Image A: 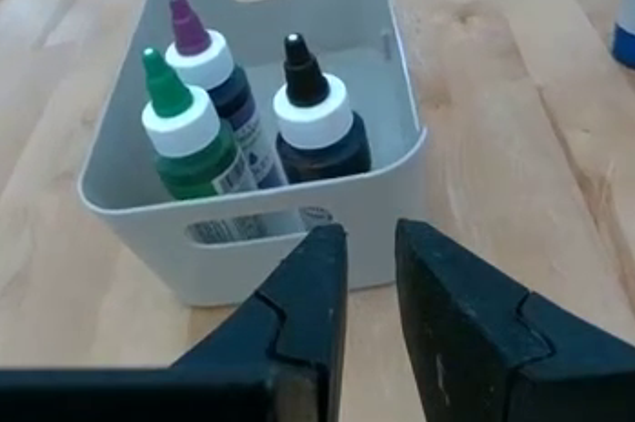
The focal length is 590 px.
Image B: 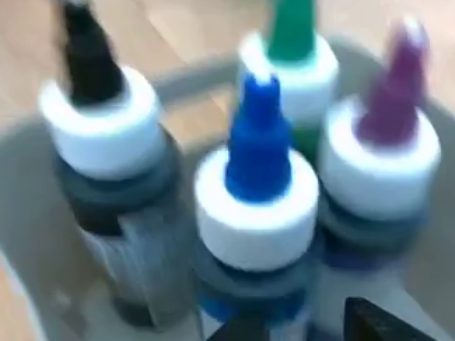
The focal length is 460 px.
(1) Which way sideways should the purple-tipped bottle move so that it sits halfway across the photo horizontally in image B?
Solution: left
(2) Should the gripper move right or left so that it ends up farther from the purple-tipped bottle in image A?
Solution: right
